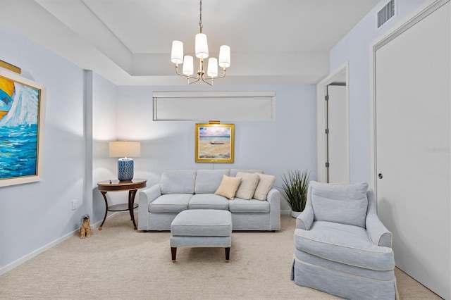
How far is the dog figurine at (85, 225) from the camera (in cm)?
321.5
